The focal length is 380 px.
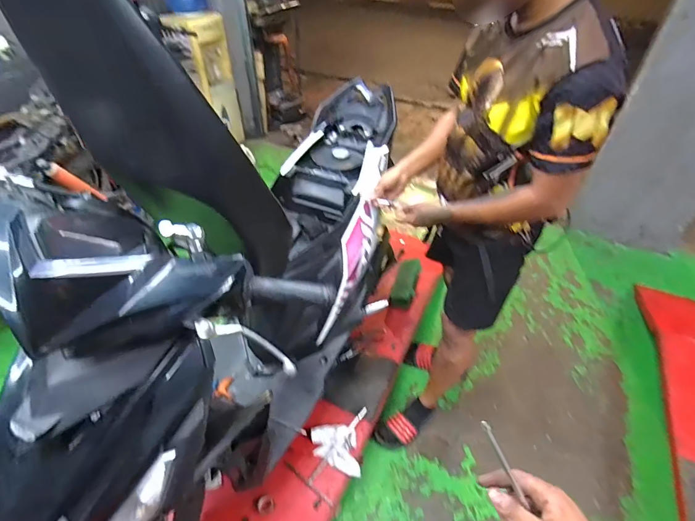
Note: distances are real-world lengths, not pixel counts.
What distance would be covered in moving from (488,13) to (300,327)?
0.954 metres

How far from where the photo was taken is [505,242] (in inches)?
39.77

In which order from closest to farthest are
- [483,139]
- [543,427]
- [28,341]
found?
[28,341] < [483,139] < [543,427]

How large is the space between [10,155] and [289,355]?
4.860 ft

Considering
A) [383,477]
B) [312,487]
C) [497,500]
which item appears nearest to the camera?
[497,500]

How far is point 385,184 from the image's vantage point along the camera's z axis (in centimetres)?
112.8

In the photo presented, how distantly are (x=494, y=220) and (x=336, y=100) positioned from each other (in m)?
0.754

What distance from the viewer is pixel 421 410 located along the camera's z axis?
4.883ft

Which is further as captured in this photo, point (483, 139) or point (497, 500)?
point (483, 139)

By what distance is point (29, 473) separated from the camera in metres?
0.537

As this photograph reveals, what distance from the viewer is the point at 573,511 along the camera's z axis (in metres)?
0.396

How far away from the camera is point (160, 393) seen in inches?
22.02

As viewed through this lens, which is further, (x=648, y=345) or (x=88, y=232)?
(x=648, y=345)

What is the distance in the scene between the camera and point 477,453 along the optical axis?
141.0 centimetres

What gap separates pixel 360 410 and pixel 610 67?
1172 mm

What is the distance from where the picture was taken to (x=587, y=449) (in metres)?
1.436

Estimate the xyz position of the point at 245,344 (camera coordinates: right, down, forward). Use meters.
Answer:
(-0.322, 0.265, 1.200)

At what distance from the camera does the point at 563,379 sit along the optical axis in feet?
5.408

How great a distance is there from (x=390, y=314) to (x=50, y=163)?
60.72 inches

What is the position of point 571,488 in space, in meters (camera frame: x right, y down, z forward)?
(0.788, 0.801, 1.339)

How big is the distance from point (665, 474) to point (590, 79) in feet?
4.708

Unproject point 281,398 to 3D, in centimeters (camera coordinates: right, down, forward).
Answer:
(-20.1, 41.8, 115.4)
